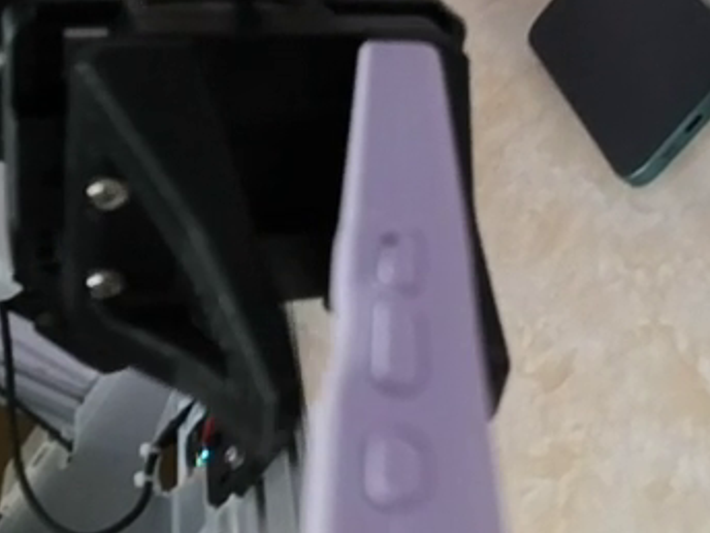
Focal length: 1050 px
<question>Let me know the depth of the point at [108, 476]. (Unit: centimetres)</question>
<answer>I'd say 73.9 cm.</answer>
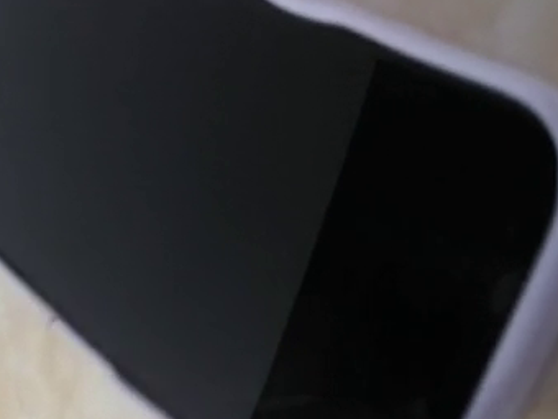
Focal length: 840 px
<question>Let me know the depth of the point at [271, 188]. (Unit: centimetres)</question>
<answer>I'd say 12.5 cm.</answer>
